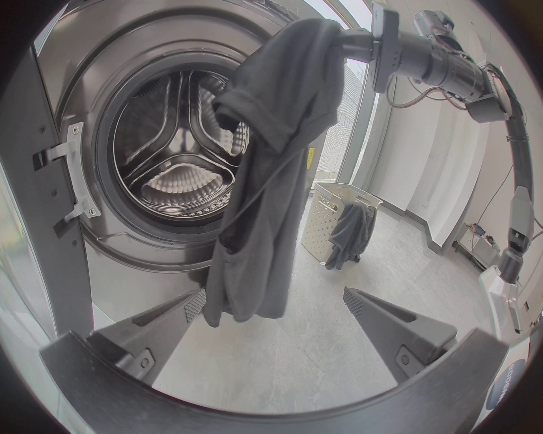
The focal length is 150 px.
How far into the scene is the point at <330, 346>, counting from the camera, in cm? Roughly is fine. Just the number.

37

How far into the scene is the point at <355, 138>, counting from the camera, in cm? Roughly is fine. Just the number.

158

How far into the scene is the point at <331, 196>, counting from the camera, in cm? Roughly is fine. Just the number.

58

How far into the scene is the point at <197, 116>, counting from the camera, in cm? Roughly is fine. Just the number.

36

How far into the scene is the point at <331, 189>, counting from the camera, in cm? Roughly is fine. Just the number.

78

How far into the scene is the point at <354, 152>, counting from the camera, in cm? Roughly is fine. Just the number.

165

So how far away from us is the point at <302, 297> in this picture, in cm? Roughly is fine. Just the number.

53

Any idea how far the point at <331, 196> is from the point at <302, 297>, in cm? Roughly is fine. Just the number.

42

